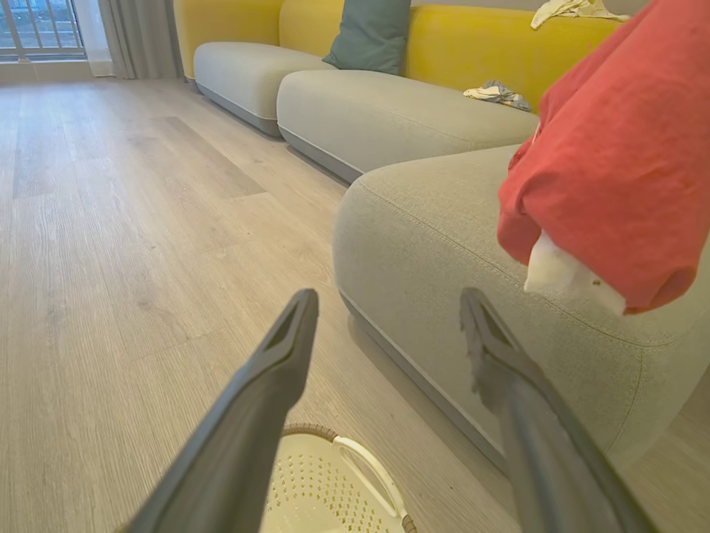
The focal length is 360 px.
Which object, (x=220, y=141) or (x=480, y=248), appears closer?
(x=480, y=248)

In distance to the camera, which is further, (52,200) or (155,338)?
(52,200)

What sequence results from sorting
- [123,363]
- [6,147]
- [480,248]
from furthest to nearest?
1. [6,147]
2. [123,363]
3. [480,248]

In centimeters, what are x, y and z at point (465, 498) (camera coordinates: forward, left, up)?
(51.8, -16.0, -33.9)

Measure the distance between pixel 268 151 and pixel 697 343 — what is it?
171.2 cm

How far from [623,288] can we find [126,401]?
2.425ft

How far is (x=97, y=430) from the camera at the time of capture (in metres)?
0.61

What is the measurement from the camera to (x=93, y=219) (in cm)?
114.1

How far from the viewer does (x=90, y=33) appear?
2740 mm

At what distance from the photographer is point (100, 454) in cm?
57.6

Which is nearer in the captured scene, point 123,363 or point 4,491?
point 4,491

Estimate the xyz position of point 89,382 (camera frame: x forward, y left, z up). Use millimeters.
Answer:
(679, 460, -201)

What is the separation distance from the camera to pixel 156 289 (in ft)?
2.94

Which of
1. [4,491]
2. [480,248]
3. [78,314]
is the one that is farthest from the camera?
[78,314]

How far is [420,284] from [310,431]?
0.23m

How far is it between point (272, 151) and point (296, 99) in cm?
29.6

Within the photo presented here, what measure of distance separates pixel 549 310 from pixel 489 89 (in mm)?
1130

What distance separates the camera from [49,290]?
874 millimetres

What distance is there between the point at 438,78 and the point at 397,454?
153.9cm

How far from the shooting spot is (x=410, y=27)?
1.63m

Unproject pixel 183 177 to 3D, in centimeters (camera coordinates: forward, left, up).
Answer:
(142.6, 63.6, 33.5)

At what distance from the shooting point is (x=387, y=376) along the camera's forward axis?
27.45 inches

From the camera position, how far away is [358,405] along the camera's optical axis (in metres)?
0.65
